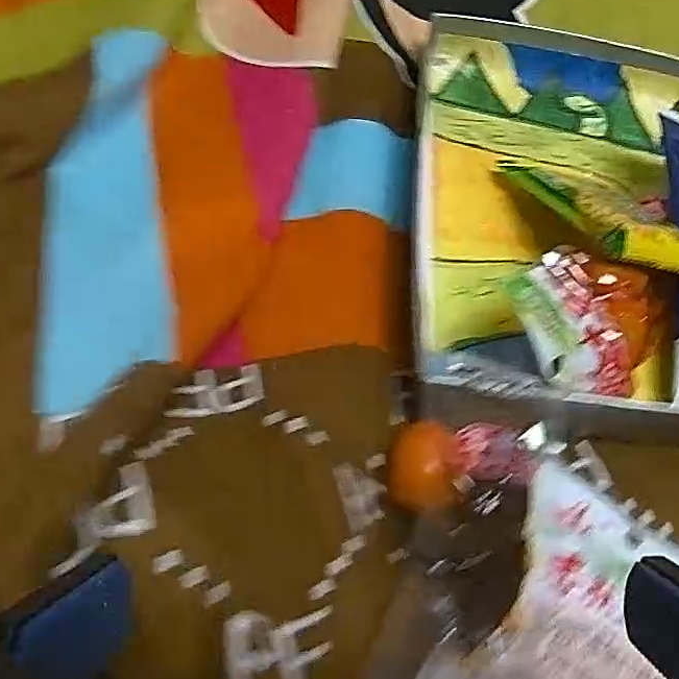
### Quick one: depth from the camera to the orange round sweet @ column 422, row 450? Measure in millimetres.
259

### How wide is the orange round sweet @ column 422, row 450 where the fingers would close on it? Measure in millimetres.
23

